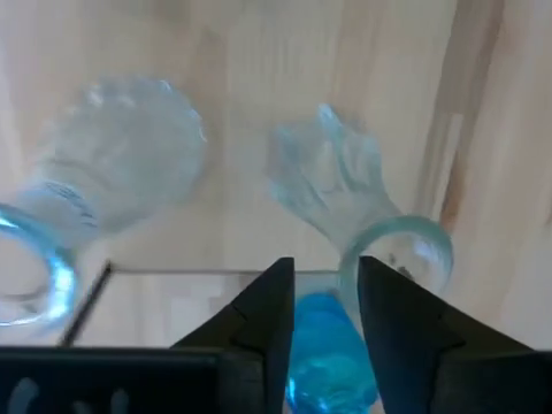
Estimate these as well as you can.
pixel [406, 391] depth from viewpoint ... 2.8 in
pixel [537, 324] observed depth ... 14.1 in
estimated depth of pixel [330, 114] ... 8.5 in
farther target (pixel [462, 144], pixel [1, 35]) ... Pixel [462, 144]
